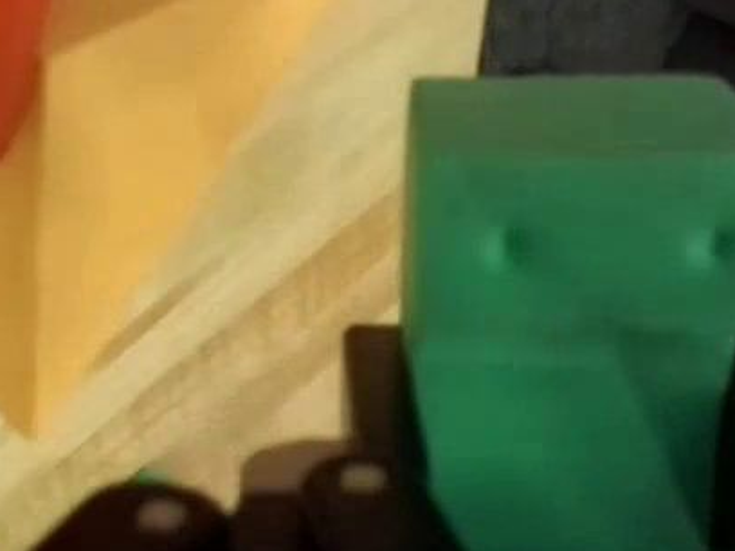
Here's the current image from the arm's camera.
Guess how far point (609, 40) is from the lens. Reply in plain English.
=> It's roughly 321.0 cm from the lens.
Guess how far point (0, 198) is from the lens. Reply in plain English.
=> It's roughly 18.7 cm from the lens.
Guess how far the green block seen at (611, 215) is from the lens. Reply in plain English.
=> It's roughly 13.8 cm from the lens.
